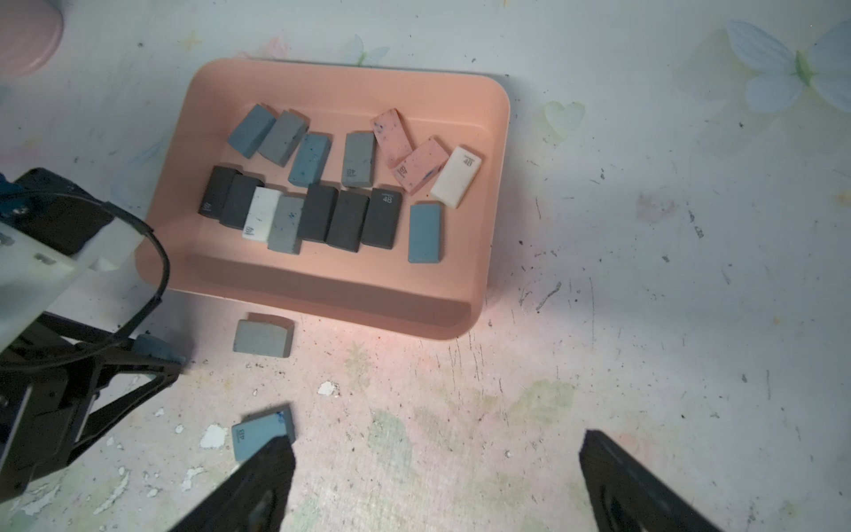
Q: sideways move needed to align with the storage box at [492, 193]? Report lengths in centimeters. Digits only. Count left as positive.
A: -4.8
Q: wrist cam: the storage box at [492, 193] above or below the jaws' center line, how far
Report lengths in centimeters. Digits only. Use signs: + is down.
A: -3.6
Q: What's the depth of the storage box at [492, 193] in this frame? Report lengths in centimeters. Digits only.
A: 23.4
